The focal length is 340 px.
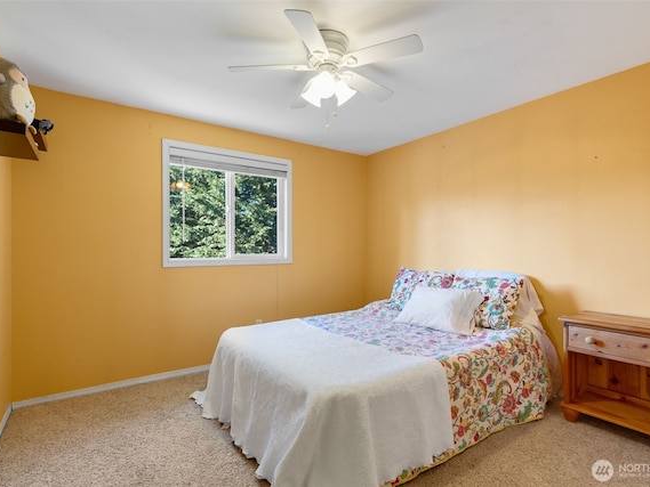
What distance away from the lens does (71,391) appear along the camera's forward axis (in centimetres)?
265

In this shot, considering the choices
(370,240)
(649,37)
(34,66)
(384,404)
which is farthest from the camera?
(370,240)

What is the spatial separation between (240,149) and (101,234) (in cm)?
144

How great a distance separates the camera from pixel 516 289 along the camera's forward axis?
256 centimetres

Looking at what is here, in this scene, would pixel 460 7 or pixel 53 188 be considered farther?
pixel 53 188

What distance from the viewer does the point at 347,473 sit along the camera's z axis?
1.43m

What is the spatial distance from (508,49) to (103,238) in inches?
125

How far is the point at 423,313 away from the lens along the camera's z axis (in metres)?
2.64

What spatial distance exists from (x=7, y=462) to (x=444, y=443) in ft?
7.71

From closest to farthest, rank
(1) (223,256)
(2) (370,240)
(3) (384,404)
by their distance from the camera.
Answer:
1. (3) (384,404)
2. (1) (223,256)
3. (2) (370,240)

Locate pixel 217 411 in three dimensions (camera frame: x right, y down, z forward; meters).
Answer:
(-0.73, 1.14, 2.33)

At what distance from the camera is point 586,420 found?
2.24 meters

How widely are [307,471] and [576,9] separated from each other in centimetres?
254

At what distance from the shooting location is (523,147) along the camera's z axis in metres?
2.80

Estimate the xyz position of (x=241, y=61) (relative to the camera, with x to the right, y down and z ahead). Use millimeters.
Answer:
(-525, -1154, 2158)

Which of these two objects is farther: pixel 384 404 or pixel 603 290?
pixel 603 290

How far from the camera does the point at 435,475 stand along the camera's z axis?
174 centimetres

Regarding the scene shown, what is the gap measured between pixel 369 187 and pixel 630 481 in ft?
11.3

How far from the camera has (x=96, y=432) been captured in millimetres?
2168

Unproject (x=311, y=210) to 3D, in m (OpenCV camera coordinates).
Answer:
(-0.16, -0.38, 3.91)

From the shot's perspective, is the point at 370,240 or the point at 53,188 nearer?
the point at 53,188

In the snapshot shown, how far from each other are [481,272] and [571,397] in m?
1.10

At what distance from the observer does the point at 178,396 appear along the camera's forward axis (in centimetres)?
267
